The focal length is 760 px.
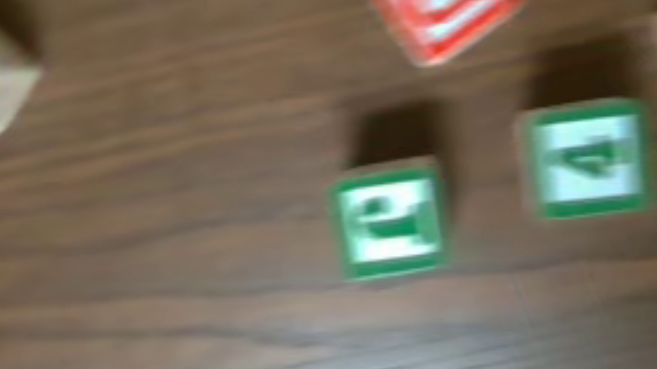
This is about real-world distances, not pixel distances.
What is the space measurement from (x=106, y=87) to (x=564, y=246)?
0.530 feet

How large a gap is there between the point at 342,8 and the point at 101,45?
8.3 cm

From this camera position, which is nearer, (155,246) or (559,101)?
(559,101)

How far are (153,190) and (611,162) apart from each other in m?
0.150

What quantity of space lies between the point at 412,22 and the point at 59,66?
0.126m

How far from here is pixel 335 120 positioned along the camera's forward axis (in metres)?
0.250

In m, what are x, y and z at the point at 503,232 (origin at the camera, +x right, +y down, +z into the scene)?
(0.057, 0.016, 0.245)

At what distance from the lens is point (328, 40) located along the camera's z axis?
247 millimetres

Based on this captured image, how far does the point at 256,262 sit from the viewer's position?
261 millimetres

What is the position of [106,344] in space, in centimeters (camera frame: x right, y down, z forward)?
(-8.0, 5.8, 27.5)

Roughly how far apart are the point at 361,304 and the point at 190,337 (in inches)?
2.47

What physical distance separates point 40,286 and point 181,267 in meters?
0.054

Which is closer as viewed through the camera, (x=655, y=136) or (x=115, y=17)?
(x=655, y=136)

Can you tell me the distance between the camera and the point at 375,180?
8.64 inches

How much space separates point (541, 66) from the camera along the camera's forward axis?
0.776 feet

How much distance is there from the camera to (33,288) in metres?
0.277

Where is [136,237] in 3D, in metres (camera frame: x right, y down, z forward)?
(-0.067, 0.019, 0.267)

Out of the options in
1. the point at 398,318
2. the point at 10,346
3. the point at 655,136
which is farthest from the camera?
the point at 10,346

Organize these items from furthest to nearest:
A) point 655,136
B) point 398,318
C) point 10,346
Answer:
point 10,346 → point 398,318 → point 655,136

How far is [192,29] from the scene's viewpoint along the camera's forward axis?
10.00 inches

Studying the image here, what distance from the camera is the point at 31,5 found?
0.861 ft

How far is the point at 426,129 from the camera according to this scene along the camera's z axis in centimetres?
24.5
